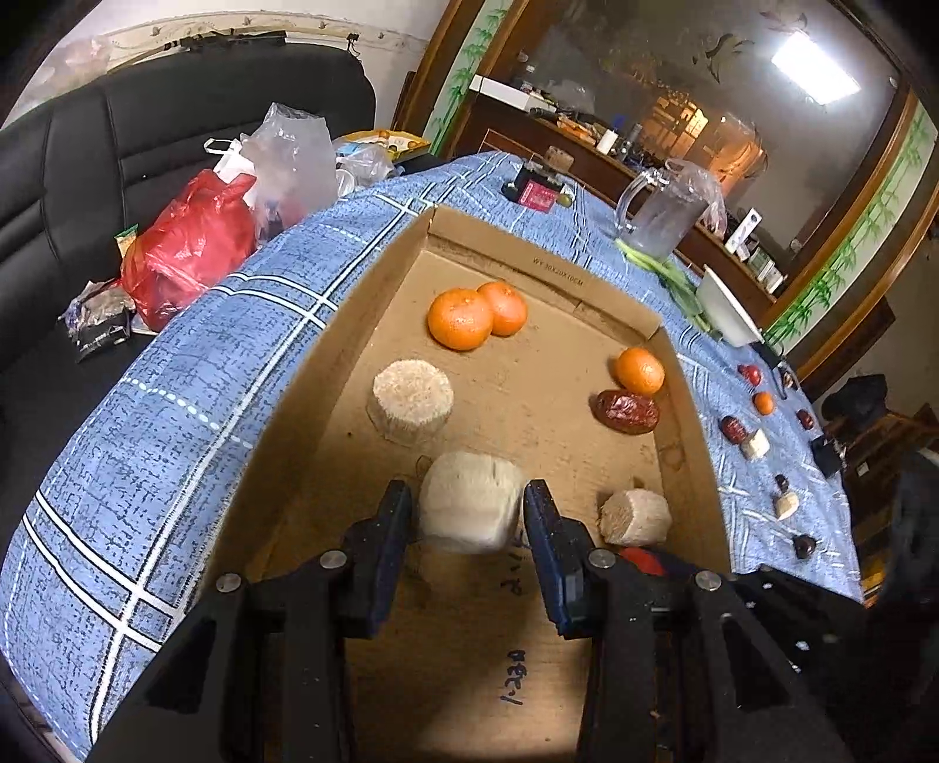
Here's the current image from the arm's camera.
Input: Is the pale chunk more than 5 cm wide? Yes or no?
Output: no
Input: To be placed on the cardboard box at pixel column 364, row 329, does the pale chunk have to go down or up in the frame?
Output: up
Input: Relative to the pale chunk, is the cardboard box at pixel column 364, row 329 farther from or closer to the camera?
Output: farther
